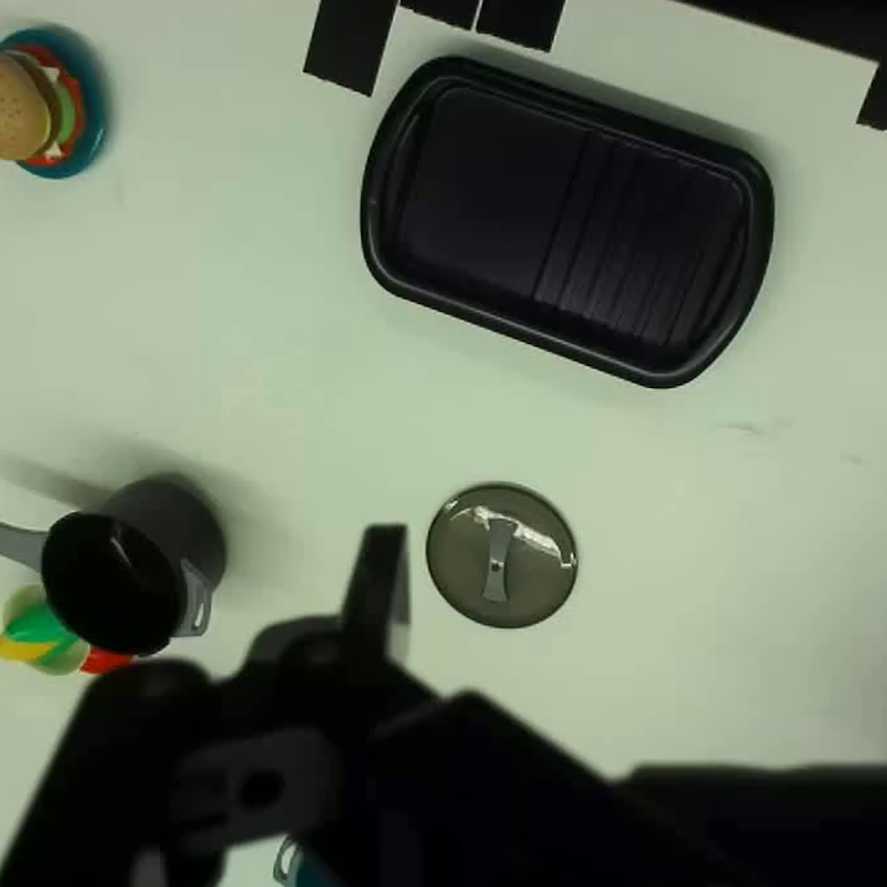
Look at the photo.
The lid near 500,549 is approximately 0.113 m in width.
